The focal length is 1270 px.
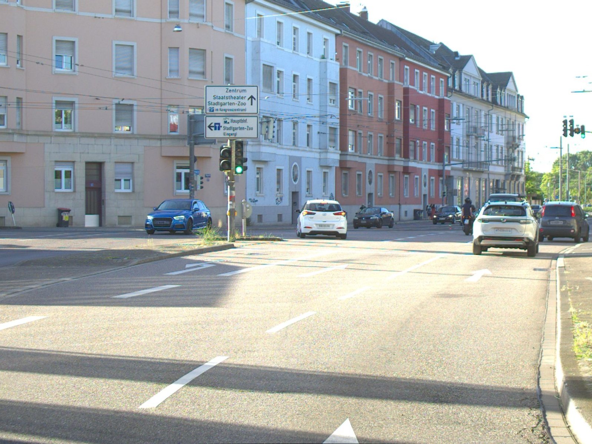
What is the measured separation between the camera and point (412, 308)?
17607 mm

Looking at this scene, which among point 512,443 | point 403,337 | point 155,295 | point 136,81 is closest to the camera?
point 512,443

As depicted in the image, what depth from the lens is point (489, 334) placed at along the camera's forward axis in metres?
14.5

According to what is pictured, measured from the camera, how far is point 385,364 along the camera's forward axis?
11590 mm

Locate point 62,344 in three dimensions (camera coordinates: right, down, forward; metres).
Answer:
(-2.40, 1.25, 13.03)

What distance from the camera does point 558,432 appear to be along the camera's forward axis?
8.26m

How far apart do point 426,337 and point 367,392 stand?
4.04m

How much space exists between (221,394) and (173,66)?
65.7m

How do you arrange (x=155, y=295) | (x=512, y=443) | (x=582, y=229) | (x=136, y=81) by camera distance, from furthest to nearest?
(x=136, y=81) > (x=582, y=229) > (x=155, y=295) > (x=512, y=443)

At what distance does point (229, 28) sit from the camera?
7795 centimetres

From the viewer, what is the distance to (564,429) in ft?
27.5

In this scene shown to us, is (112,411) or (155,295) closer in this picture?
(112,411)

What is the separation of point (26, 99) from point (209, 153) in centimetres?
1232

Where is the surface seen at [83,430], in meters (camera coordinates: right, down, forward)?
(-1.38, 1.34, 8.24)

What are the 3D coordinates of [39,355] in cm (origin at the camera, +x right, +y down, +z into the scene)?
(-244, 127, 1209)

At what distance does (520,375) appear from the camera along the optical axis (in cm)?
1099

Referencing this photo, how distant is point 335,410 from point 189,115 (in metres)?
66.4

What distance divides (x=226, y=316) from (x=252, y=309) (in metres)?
1.00

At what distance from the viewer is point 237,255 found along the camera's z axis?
1211 inches

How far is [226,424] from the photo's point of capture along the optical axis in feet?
27.7

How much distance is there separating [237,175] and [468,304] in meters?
60.9

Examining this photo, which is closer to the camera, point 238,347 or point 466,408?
point 466,408

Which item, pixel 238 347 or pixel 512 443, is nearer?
pixel 512 443
